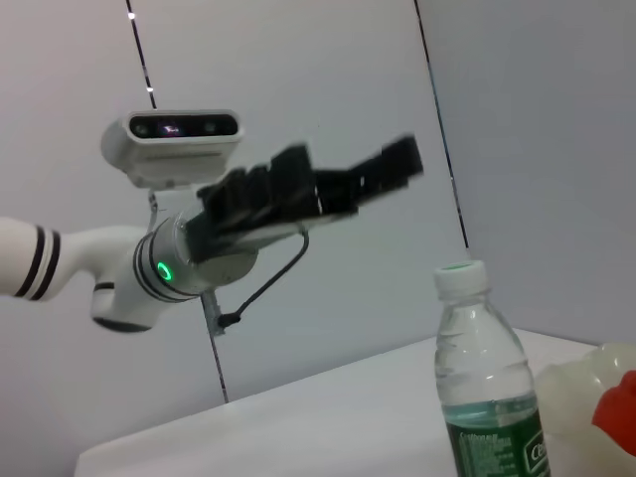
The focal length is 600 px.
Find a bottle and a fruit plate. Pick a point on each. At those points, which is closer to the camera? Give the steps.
Bottle: at (487, 395), depth: about 36.7 cm
Fruit plate: at (570, 388), depth: about 50.3 cm
Compare the depths: 36.7 < 50.3
Answer: bottle
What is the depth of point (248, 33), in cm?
83.2
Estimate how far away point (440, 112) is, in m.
0.905
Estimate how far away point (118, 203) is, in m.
0.793
